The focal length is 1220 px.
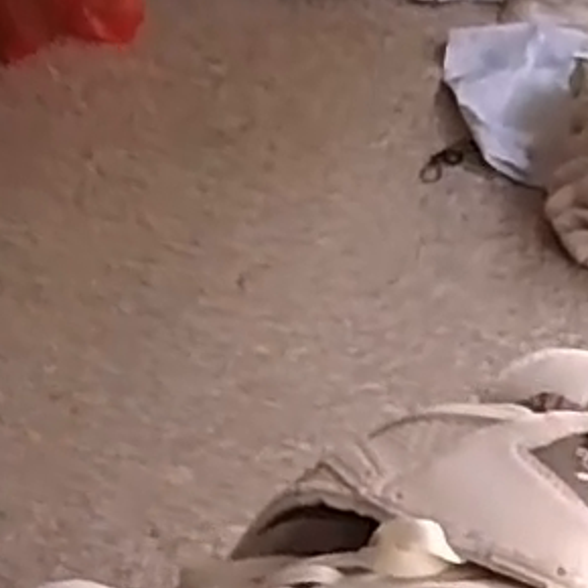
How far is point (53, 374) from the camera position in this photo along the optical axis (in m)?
1.232

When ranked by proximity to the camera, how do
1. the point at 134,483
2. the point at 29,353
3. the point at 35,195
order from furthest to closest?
the point at 35,195, the point at 29,353, the point at 134,483

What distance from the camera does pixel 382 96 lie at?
1615 millimetres

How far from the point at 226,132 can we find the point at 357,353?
0.442 metres

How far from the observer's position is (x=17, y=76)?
1687mm

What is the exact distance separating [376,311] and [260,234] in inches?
7.64

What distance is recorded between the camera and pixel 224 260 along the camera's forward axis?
53.60 inches

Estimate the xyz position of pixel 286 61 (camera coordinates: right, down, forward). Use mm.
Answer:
(-10, -314, 1694)

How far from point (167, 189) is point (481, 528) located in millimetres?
1168

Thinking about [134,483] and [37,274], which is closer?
[134,483]

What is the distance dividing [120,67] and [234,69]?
155mm

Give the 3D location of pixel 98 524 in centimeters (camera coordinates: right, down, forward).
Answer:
(-17.5, 20.5, 107.4)

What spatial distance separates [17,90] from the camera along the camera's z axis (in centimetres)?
166.1

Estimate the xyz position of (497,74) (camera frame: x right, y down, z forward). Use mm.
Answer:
(259, -278, 1588)

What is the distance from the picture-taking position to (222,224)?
1.414 meters

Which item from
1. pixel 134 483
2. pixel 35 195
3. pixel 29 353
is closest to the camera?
pixel 134 483

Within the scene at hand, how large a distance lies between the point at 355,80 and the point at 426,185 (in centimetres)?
25.8

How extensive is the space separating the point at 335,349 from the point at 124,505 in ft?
0.915

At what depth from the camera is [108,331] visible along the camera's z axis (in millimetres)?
1277

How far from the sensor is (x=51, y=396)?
120.3 cm

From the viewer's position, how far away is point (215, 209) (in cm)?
143.4

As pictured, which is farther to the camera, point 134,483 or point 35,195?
point 35,195
